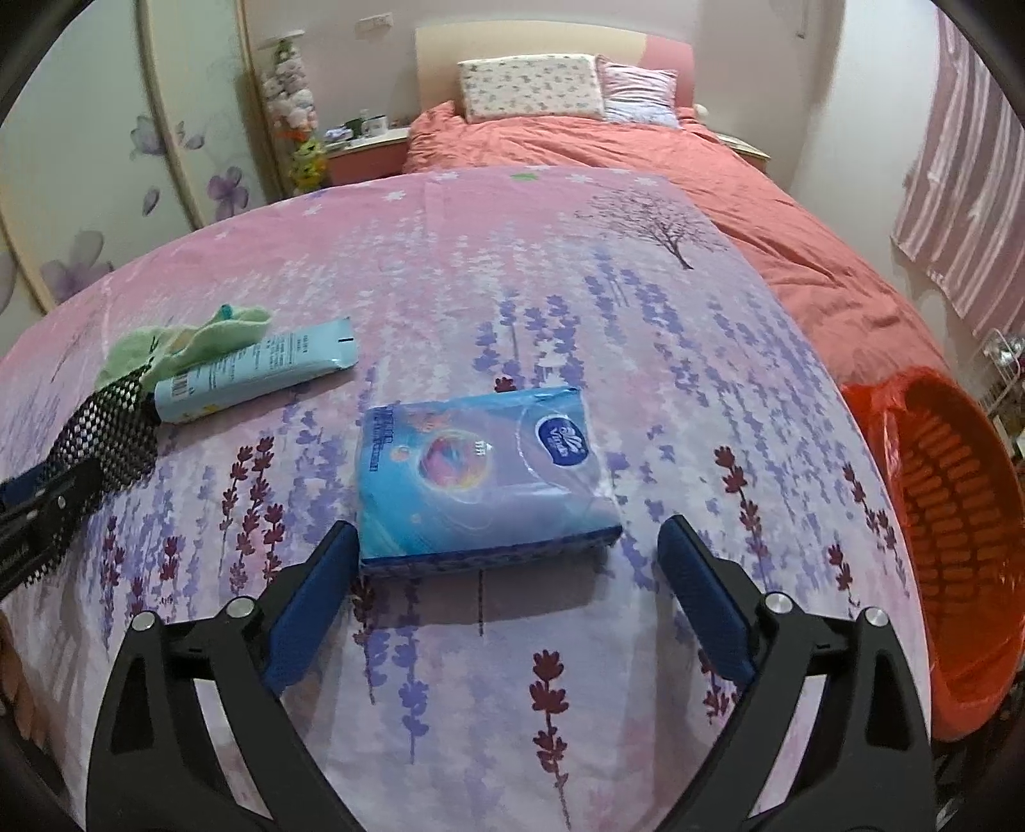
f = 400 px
Is the width of the tissue pack above 4.1cm?
Yes.
Compute the norm of the vector from the coral duvet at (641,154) to the tissue pack at (481,474).
153cm.
Estimate the camera's range to the coral duvet.
117cm.
